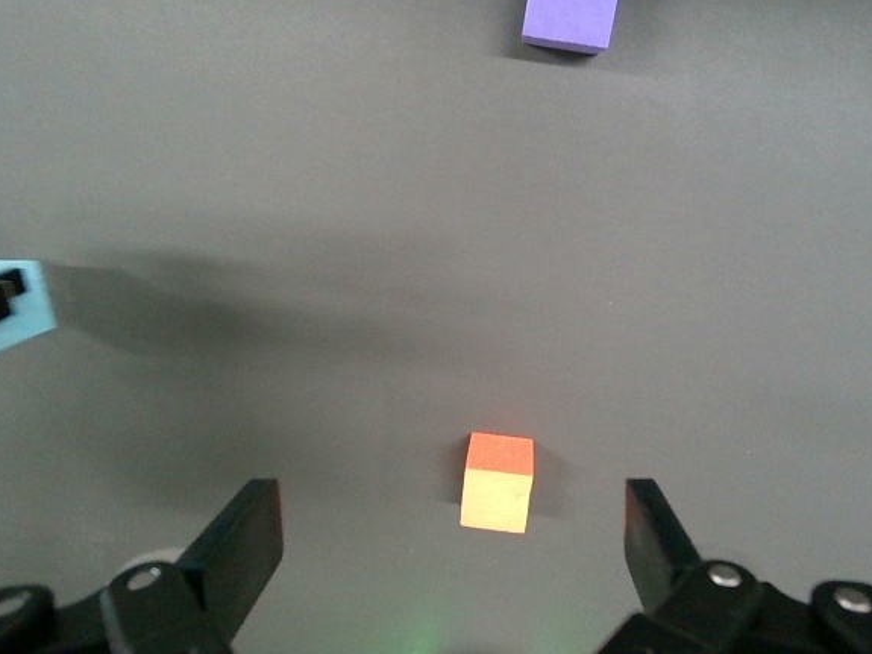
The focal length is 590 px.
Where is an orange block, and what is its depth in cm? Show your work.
Location: (498, 480)
Edge pixels: (492, 528), (503, 436)
Size in the image = sqrt((503 - 492)^2 + (528 - 436)^2) = 93 px
Real size: about 8.3 cm
Depth = focal length * real size / size in the image = 590 * 8.3 / 93 = 52.7 cm
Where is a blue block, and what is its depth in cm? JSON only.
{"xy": [32, 316], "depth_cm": 48.8}
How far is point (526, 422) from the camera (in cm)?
56.5
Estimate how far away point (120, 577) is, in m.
0.107
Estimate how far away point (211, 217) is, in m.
0.527
